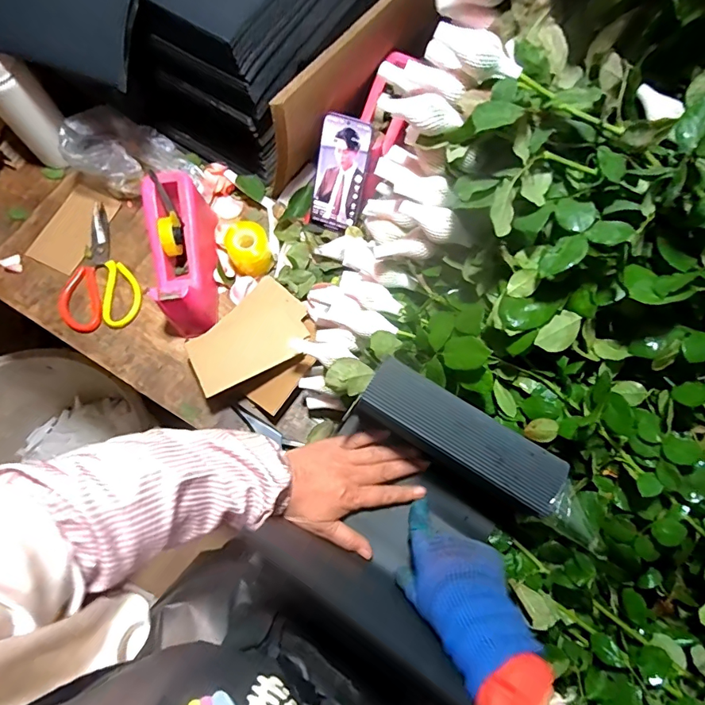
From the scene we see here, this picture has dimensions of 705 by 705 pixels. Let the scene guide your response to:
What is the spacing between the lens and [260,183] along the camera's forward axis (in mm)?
717

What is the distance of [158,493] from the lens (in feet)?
1.19

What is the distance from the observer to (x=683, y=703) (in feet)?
1.46

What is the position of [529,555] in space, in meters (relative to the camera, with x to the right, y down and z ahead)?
(0.202, 0.231, 0.515)

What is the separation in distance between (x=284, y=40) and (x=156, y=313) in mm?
401

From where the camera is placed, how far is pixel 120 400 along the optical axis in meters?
1.34

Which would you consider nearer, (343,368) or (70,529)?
(70,529)

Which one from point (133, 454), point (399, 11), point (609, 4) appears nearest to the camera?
point (133, 454)

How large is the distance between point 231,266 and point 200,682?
0.53 meters

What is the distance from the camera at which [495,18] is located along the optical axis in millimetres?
454

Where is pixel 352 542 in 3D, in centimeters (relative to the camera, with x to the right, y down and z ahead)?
(0.0, 20.8, 49.3)

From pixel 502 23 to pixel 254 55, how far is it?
0.28 m

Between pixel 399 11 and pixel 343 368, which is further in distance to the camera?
pixel 399 11

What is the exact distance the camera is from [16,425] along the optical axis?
118.1 centimetres

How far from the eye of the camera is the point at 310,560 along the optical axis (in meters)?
0.48

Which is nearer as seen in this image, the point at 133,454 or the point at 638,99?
the point at 133,454

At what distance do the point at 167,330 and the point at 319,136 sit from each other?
35.2 cm

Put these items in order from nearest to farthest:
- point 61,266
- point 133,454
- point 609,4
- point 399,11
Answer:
point 133,454, point 609,4, point 399,11, point 61,266

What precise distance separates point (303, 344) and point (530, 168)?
0.998 feet

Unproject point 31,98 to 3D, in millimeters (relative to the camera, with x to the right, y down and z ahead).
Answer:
(-437, -346, 615)

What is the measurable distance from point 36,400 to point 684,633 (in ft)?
4.56

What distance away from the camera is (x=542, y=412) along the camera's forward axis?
0.47m

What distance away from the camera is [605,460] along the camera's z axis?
0.47 metres
